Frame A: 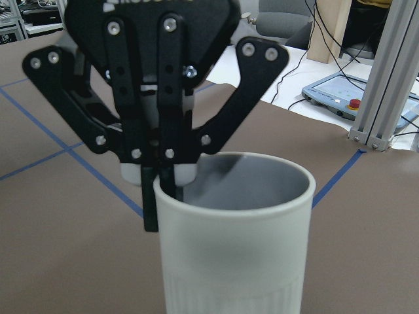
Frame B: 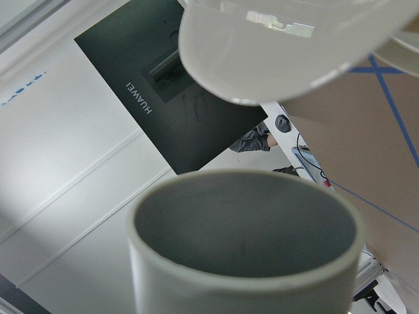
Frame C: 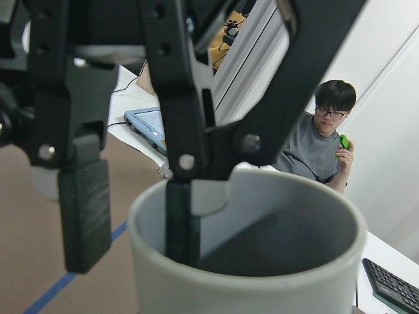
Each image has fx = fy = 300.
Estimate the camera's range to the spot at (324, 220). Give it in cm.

12.3 cm

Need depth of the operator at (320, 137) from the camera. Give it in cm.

162.3 cm

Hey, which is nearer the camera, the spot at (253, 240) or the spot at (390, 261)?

the spot at (253, 240)

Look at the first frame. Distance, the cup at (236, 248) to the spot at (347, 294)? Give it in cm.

25.6 cm

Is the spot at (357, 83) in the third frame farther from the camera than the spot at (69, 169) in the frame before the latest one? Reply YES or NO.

NO

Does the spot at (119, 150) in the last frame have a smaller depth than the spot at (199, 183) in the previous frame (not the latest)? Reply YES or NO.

NO

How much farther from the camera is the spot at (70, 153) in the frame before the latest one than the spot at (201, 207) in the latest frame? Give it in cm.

248.1 cm

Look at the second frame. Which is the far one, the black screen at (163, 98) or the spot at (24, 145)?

the spot at (24, 145)

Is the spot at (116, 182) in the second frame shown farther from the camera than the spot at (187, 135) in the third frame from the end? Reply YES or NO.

YES

